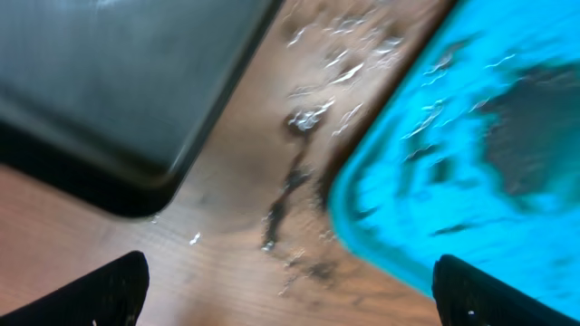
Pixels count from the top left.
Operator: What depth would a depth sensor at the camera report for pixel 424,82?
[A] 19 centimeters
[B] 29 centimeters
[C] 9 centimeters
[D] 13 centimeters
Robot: A
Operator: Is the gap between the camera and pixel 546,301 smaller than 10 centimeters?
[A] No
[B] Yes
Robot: A
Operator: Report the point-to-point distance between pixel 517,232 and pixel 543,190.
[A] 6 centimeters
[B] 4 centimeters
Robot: B
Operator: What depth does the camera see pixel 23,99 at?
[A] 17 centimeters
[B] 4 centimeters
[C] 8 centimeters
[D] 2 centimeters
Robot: A
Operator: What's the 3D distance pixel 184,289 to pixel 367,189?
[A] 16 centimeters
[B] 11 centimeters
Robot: A
